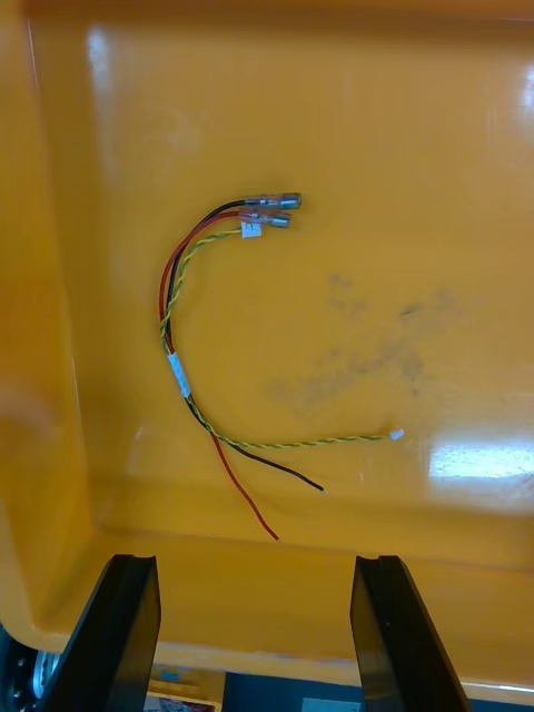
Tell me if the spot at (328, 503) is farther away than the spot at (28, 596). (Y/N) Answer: Y
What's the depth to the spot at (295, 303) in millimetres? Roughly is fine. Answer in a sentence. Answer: It's 201 millimeters away.
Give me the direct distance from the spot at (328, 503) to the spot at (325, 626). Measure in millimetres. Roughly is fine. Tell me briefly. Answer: Approximately 62 millimeters.
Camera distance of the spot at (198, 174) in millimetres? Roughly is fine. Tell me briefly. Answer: Somewhere near 181 millimeters.
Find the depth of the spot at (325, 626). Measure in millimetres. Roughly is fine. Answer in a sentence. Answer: The depth is 228 millimeters.
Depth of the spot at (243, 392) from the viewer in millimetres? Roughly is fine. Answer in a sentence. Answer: I'd say 223 millimeters.
